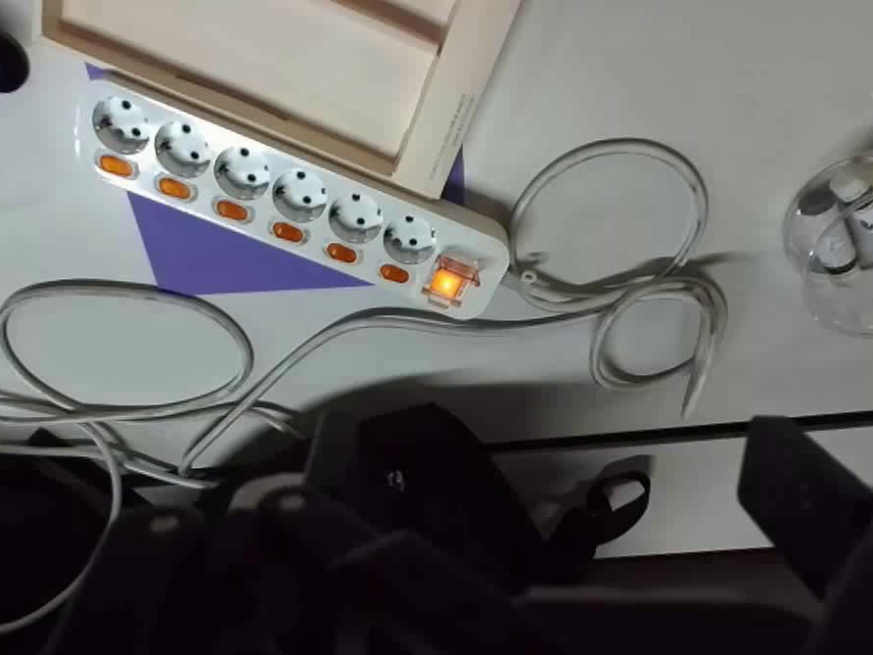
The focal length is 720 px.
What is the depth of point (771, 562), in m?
0.733
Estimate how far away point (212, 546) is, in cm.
11.0
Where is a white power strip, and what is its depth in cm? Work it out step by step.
Position in the image: (422, 248)
Opposite edges: (77, 123), (500, 281)
Size in the image = sqrt((500 - 77)**2 + (281 - 123)**2) = 452 px
True size ~ 31.5 cm
Depth = focal length * true size / size in the image = 720 * 31.5 / 452 = 50.2 cm
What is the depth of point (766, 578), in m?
0.726
